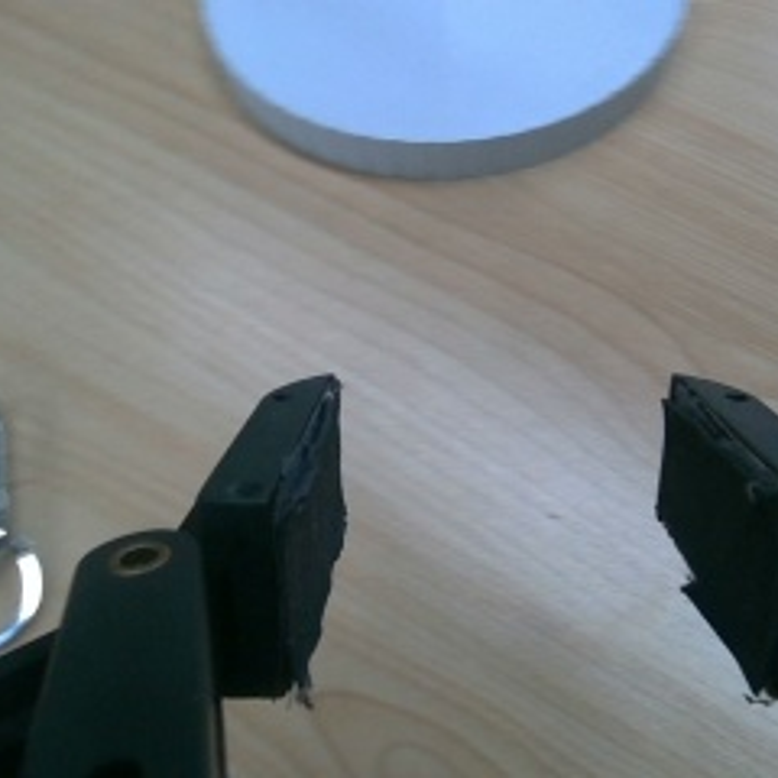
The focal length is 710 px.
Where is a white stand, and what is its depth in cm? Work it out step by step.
Location: (406, 89)
Endpoints: (238, 89), (646, 89)
Apparent span = 646 - 238 = 408 px
True span: about 13.1 cm
Depth = focal length * true span / apparent span = 710 * 13.1 / 408 = 22.8 cm
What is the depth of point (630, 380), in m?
0.190
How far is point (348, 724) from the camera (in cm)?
15.8
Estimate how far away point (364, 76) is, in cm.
22.3
